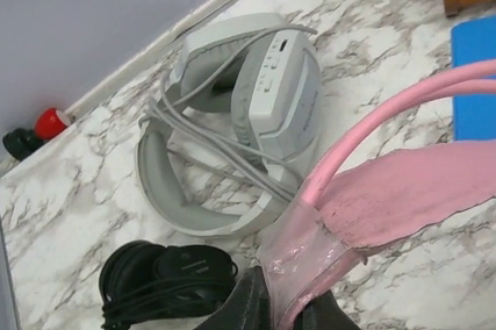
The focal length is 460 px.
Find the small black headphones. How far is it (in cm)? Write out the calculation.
Position in the image: (149, 281)
Edges: (102, 309), (225, 252)
Apparent size = sqrt((225 - 102)**2 + (309 - 252)**2) = 136 px
Physical size ~ 11.7 cm
Distance from the camera = focal length * physical size / apparent size = 460 * 11.7 / 136 = 39.6 cm
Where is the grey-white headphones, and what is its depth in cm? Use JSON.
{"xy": [248, 66], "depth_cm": 36.2}
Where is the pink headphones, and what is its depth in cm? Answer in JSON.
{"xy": [347, 216], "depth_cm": 12.5}
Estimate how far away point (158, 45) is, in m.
0.556
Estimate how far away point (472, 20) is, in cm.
41.1
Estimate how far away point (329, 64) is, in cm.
45.5
